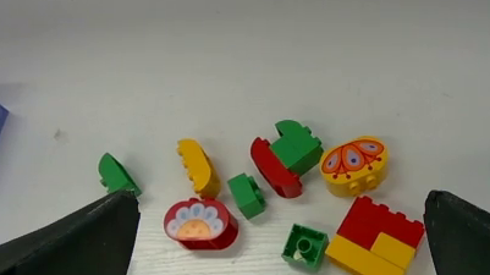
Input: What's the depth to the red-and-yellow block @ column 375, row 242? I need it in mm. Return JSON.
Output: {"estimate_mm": 393}
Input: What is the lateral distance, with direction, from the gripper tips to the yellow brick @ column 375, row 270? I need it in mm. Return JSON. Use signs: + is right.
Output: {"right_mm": 77}
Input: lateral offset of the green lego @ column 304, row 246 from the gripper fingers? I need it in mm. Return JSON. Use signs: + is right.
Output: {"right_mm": 23}
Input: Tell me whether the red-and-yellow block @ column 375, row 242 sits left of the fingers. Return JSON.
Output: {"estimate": false}
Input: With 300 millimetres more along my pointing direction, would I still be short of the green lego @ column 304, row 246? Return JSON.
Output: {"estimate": false}
